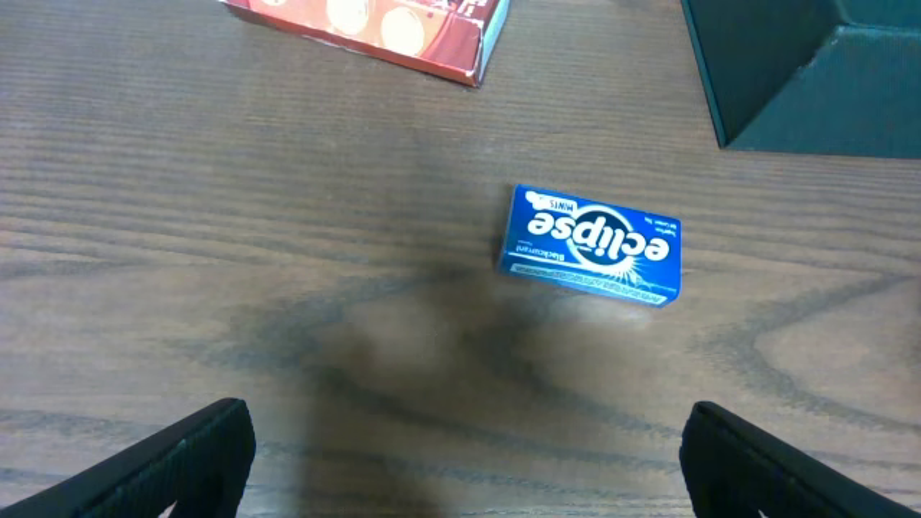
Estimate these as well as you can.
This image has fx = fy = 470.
> How far should the hand move laterally to line up with the red snack box seen at x=389, y=26? Say it as you would aloud.
Left by four centimetres
> State the up/down offset of the red snack box seen at x=389, y=26 from the gripper's pointing line in the gripper frame. Say it as you would aloud.
Up by seven centimetres
> How much further along its pointing direction must the tool tip go to reach the level of the red snack box seen at x=389, y=26? Say it as you would aloud.
Nineteen centimetres
> What side-to-side motion aligns the claw with the blue Eclipse mint box seen at x=590, y=246? Say it as you would aloud.
Right by five centimetres
